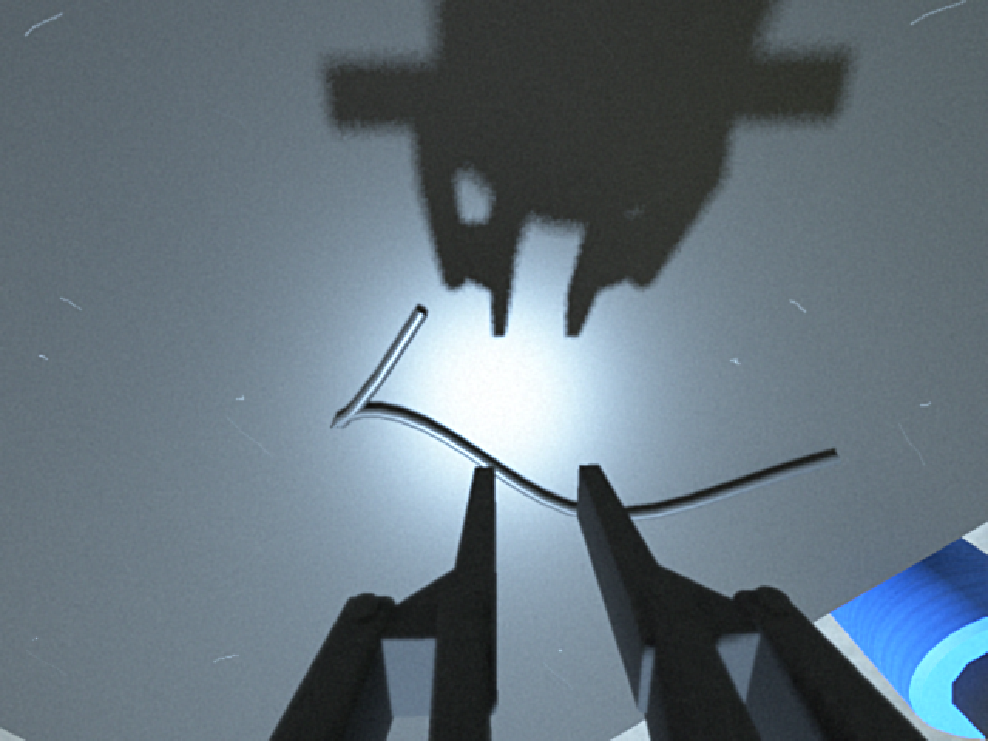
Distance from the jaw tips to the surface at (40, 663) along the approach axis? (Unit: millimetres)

~87 mm

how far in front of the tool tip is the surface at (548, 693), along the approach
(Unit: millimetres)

~80 mm

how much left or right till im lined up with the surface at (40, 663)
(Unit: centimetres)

Left: 28.4 cm

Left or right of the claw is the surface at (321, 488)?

Left

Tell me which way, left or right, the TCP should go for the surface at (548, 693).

Right

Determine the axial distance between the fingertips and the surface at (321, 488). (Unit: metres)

~0.079 m

